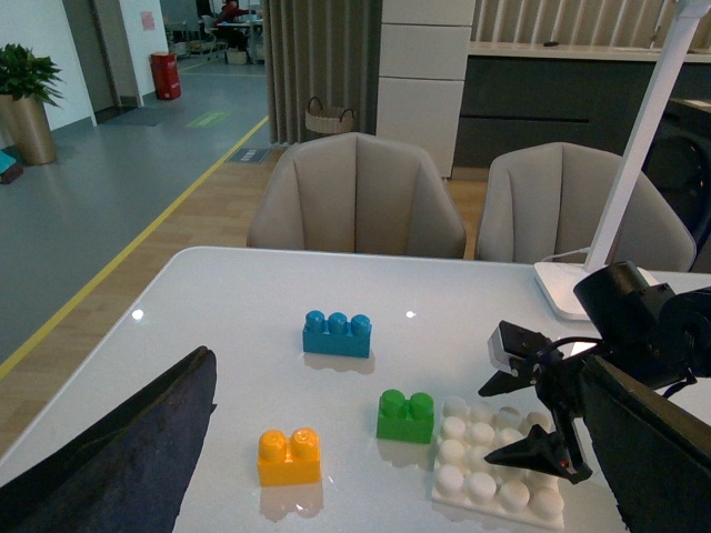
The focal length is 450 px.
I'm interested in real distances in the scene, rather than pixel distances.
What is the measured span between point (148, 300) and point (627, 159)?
0.82 metres

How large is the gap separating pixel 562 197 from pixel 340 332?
0.66 metres

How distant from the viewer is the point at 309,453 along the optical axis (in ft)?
1.43

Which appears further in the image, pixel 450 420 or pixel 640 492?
pixel 450 420

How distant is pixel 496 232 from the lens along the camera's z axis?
3.105 ft

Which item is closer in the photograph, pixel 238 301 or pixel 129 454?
pixel 129 454

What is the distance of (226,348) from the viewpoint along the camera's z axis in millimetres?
647

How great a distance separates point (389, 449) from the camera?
50.1 cm

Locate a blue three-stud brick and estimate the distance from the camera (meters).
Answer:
[337,334], 0.609 meters

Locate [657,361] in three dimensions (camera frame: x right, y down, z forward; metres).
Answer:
(0.232, 0.068, 0.336)

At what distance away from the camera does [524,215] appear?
973 millimetres

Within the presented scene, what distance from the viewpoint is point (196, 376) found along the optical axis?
89 mm

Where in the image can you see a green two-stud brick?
(407,416)

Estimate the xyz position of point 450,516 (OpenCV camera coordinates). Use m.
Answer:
(0.094, 0.241, 0.433)

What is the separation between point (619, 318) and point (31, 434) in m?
0.63

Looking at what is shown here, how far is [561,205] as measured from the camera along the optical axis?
98.8cm

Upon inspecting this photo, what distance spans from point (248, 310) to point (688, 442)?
2.292 feet

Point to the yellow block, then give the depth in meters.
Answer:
(289, 456), 0.438 meters

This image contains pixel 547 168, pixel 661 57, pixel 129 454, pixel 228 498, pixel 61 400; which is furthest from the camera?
pixel 547 168

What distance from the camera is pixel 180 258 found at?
0.88m
